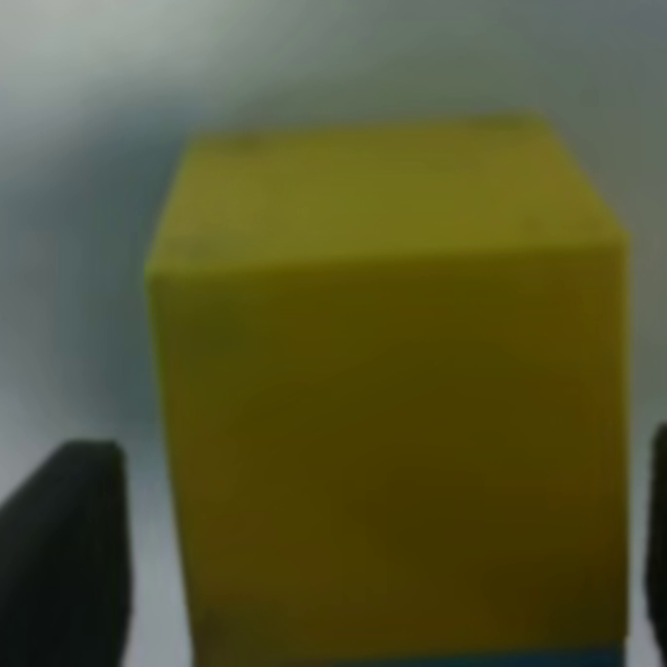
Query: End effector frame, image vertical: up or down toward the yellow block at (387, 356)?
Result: up
